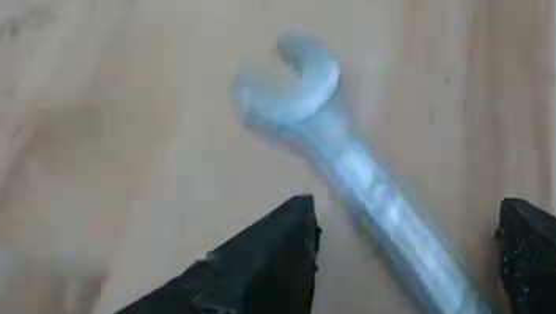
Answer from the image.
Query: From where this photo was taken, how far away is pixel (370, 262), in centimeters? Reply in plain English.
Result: The photo places pixel (370, 262) at a depth of 10.5 centimetres.
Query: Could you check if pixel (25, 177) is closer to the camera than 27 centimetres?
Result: yes
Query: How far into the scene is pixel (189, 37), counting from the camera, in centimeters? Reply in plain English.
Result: From the viewpoint of this photo, pixel (189, 37) is 13.5 centimetres away.
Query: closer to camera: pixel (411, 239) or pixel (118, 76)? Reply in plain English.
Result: Pixel (411, 239) and pixel (118, 76) differ in depth, and the closer of them is pixel (411, 239).
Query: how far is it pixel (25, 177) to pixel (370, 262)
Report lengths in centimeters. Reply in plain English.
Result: Pixel (370, 262) lies at a distance from pixel (25, 177) of about 7.8 centimetres.
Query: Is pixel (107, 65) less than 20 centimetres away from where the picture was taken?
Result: yes
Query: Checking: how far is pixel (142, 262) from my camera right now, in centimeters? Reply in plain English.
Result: The depth of pixel (142, 262) is 11.0 centimetres.
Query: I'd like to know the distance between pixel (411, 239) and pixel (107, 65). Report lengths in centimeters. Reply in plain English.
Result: Taking depth into account, pixel (411, 239) and pixel (107, 65) are 8.5 centimetres apart.
